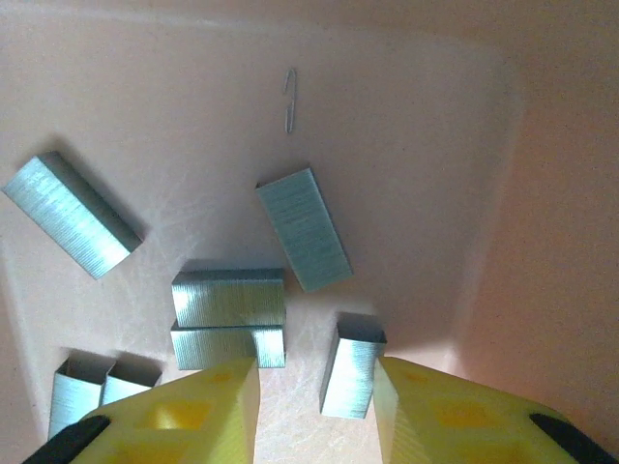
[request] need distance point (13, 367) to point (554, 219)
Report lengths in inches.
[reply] about 5.4 inches
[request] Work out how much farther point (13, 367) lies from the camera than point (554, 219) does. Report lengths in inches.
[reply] about 1.0 inches
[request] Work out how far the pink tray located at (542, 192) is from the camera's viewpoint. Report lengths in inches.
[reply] about 3.1 inches
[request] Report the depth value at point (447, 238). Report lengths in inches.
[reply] about 3.5 inches
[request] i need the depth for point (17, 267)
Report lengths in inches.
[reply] about 3.6 inches
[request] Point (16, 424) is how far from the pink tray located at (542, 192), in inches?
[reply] about 5.9 inches
